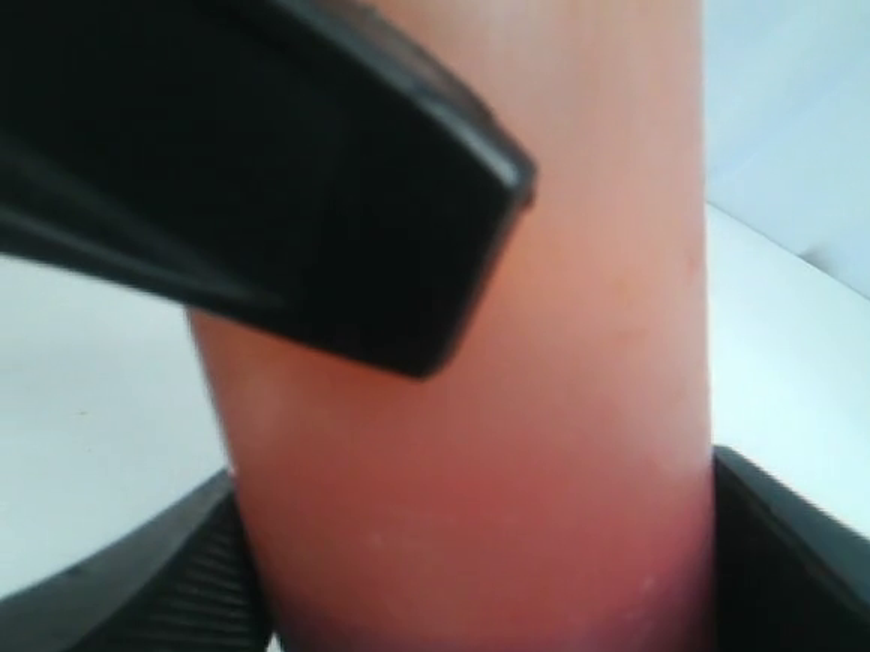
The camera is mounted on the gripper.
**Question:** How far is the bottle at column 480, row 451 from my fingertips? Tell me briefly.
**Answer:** That's about 4.7cm.

